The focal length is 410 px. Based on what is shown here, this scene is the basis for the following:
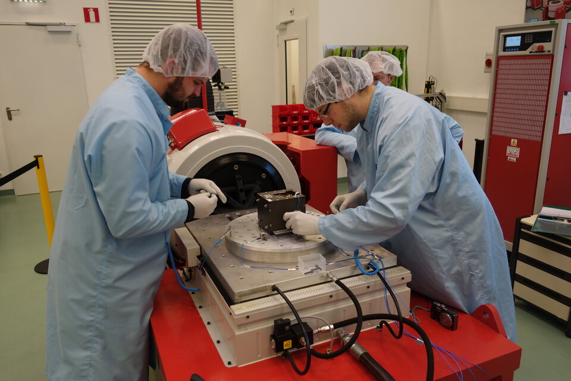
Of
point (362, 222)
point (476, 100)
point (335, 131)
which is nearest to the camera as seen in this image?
point (362, 222)

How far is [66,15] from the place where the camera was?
190 inches

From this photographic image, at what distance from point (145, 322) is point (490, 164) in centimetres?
289

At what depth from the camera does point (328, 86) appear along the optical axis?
1294 mm

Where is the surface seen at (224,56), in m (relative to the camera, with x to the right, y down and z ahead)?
(-0.82, -1.81, 5.59)

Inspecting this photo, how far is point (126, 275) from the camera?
3.67 ft

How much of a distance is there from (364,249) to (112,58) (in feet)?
16.0

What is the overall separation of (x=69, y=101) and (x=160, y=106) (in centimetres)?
459

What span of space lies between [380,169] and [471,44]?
3.96 m

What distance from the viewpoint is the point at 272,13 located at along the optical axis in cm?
566

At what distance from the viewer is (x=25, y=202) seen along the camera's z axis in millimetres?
4902

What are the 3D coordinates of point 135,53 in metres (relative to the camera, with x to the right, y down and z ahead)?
(-1.88, -1.72, 5.21)

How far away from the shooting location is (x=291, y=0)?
508 centimetres

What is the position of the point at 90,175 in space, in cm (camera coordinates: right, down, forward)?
(-49, -4, 104)

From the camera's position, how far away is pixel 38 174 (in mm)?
2738

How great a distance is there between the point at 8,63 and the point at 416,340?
544cm

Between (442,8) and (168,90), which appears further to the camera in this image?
(442,8)

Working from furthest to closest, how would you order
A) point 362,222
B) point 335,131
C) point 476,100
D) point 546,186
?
1. point 476,100
2. point 546,186
3. point 335,131
4. point 362,222

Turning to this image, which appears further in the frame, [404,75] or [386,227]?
[404,75]

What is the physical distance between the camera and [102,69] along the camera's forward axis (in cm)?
511

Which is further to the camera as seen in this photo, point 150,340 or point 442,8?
point 442,8

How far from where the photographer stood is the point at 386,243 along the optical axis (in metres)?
1.40

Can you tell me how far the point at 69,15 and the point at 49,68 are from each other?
0.66m
